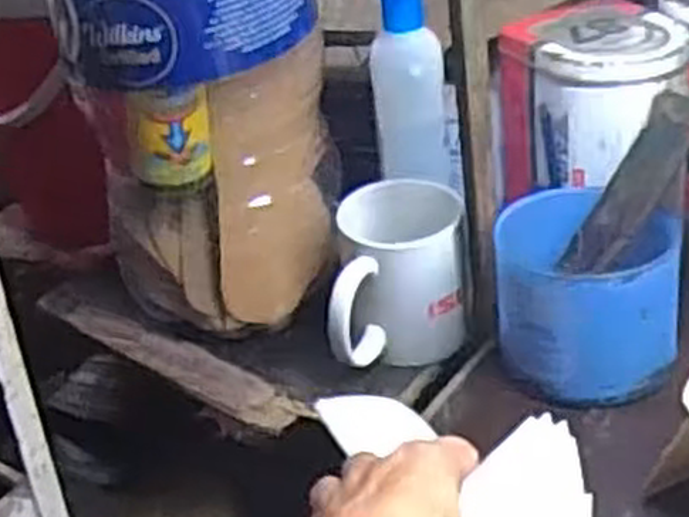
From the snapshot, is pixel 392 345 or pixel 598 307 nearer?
pixel 598 307

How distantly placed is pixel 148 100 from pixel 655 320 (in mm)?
317

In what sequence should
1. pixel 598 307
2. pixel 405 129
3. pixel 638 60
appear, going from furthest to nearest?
1. pixel 405 129
2. pixel 638 60
3. pixel 598 307

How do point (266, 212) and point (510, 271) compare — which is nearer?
point (510, 271)

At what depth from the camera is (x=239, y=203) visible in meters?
0.716

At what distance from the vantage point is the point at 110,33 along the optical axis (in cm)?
61.1

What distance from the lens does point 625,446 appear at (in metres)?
0.615

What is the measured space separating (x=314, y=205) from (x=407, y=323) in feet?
0.344

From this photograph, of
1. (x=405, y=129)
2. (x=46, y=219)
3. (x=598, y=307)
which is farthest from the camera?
(x=46, y=219)

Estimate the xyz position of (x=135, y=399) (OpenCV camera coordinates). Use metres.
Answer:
(-0.161, 0.109, 0.835)

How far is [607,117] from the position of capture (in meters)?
0.662

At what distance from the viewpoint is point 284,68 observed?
692 millimetres

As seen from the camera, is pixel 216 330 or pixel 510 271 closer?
pixel 510 271

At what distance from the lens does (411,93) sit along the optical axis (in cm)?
71.2

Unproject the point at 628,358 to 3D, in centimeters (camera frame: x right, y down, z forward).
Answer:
(15.5, 5.4, 60.8)

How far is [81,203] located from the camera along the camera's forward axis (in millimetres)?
920

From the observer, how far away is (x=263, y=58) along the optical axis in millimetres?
677

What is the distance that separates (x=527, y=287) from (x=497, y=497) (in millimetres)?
140

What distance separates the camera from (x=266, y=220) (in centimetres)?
72.7

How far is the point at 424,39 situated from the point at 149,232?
22.4 centimetres

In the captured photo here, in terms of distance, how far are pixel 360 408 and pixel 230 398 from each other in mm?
125

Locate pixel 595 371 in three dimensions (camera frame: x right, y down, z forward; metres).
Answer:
(0.138, 0.062, 0.610)

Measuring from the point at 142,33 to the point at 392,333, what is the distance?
0.807 feet
